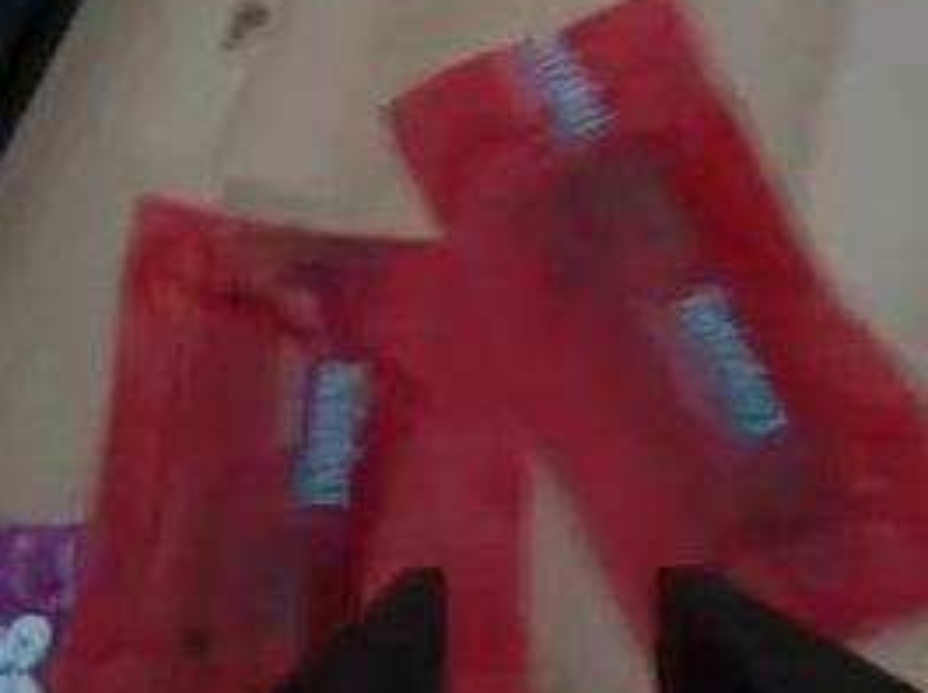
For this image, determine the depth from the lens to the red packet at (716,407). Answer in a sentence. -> That's 6.8 in.
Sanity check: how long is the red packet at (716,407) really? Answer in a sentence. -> I'd put the red packet at (716,407) at 4.4 in.
